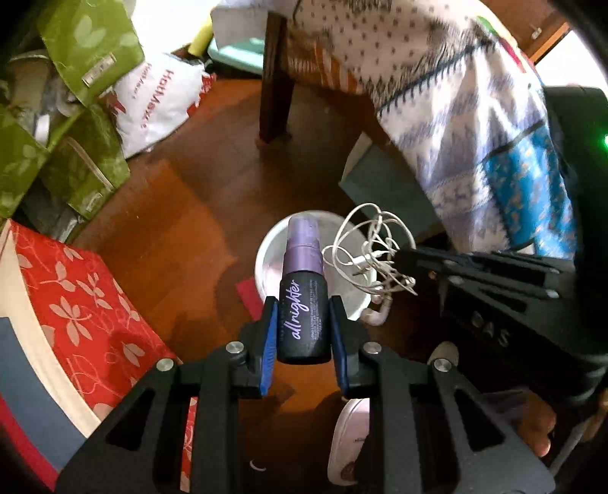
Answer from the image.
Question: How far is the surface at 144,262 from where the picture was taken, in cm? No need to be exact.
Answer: Around 46 cm.

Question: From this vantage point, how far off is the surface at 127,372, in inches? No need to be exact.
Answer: Around 9 in.

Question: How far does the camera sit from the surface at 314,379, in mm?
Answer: Around 472 mm.

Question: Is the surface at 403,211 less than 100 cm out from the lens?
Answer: Yes.

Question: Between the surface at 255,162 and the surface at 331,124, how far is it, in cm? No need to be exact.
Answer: Around 27 cm.

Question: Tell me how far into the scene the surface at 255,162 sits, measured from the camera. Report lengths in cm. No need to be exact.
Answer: Around 56 cm.

